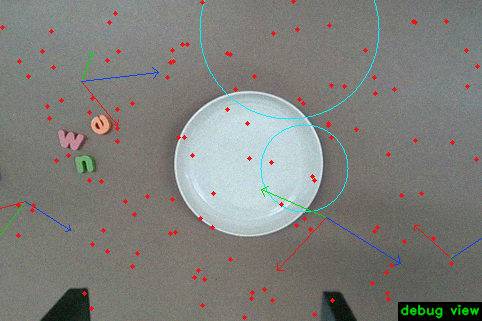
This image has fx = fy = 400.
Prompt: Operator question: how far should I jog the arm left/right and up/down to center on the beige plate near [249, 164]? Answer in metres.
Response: right by 0.034 m and up by 0.004 m

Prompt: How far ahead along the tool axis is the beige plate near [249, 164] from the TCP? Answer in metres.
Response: 0.384 m

